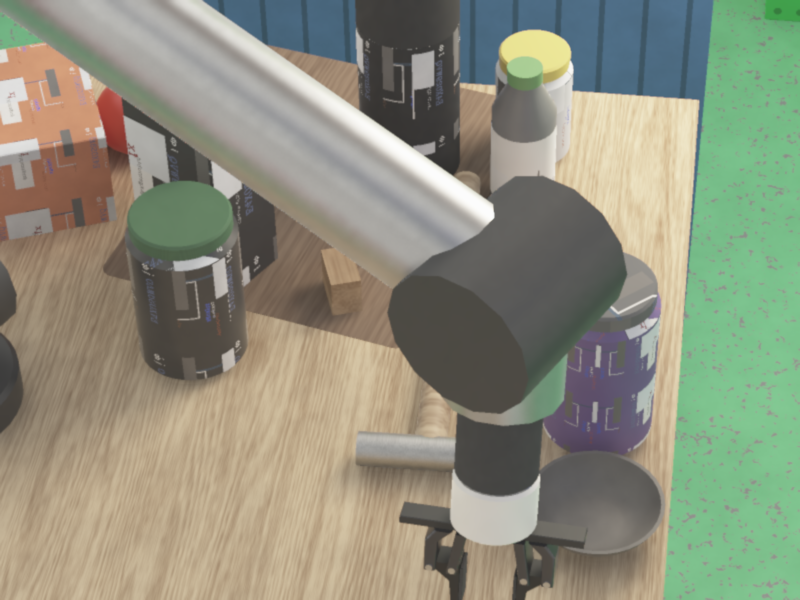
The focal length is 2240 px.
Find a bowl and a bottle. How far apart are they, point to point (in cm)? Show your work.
Bowl: at (601, 500), depth ~ 169.2 cm
Bottle: at (523, 125), depth ~ 186.3 cm
Gap across the image ~ 30.1 cm
Depth gap = 186.3 - 169.2 = 17.1 cm
Distance = sqrt(gap across the image**2 + depth gap**2) = sqrt(30.1**2 + 17.1**2) = 34.6 cm
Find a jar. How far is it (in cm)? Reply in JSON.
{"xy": [613, 372], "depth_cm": 165.7}
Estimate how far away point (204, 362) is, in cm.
178.0
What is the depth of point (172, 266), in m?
1.710
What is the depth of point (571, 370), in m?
1.666
